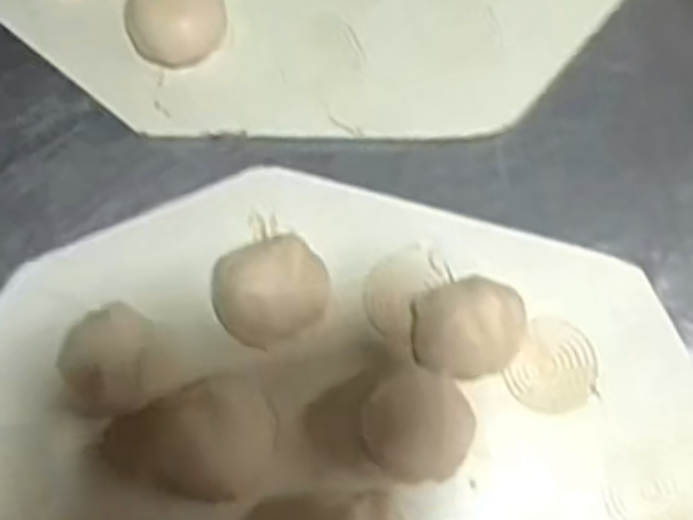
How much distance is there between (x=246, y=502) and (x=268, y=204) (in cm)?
14.2

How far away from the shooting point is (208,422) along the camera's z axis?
437mm

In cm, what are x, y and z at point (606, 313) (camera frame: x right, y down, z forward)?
(12.1, 2.5, 46.7)

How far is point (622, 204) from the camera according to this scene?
498 mm

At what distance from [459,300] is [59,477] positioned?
19.6 cm

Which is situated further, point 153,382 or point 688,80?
point 688,80

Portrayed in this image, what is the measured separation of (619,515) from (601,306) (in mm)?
95

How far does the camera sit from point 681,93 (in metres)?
0.510

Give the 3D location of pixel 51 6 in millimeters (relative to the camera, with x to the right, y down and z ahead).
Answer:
(-153, -132, 540)

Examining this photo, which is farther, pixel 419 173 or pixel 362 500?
pixel 419 173

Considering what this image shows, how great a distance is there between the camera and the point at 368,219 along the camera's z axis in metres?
0.491

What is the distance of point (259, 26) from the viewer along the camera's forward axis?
52.9 cm

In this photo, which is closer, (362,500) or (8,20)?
(362,500)

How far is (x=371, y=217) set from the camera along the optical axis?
0.491m

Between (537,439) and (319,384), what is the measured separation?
10.1 cm

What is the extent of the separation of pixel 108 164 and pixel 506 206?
7.90 inches

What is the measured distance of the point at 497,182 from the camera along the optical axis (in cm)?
50.6

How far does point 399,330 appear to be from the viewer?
0.464m

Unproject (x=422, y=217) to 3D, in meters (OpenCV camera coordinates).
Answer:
(0.037, -0.021, 0.492)

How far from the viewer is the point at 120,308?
18.27 inches

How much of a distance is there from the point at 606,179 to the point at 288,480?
0.215 m
